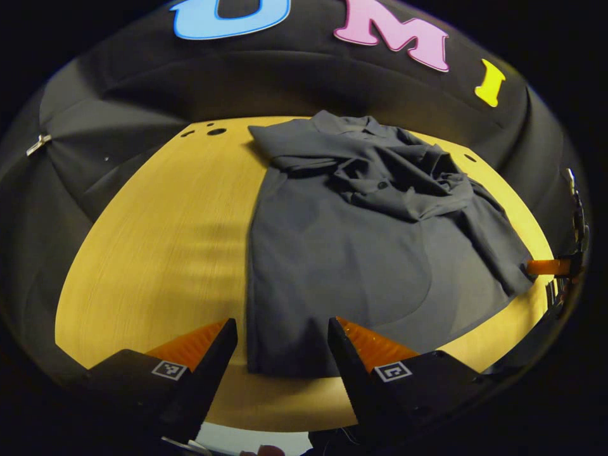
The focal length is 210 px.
Prompt: Along the viewing direction, how far away is the spot at pixel (251, 120)? Tell me briefly.
Response: Looks like 52.1 centimetres.

Prompt: At what distance from the camera does the spot at pixel (144, 234) appear? Tell me briefly.
Response: Roughly 21.4 centimetres from the viewpoint.

Prompt: Camera-to-spot at pixel (139, 107) range? Tell me briefly.
Response: Around 35.5 centimetres.

